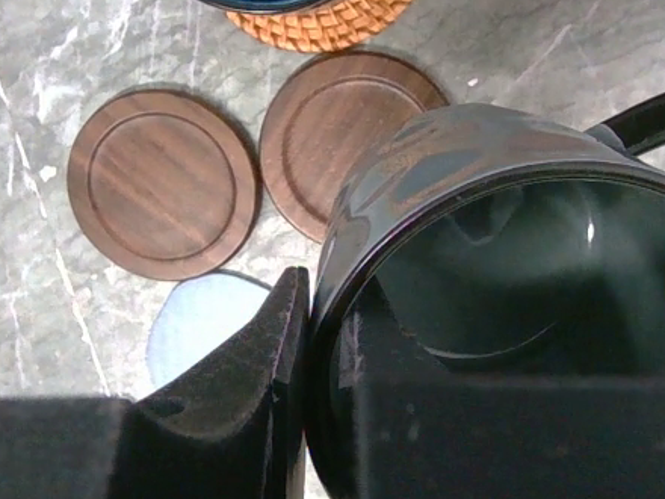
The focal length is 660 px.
whether the spot at pixel (364,56) is farther from the viewer than the spot at pixel (8,371)
Yes or no?
No

How far off is the spot at pixel (366,292) from whoever took this picture? Use inches. Roughly is fine.
Looks like 5 inches.

What's the distance to the spot at pixel (445,306) from the camera position? Use inches. Roughly is fine.
Estimated at 6 inches.

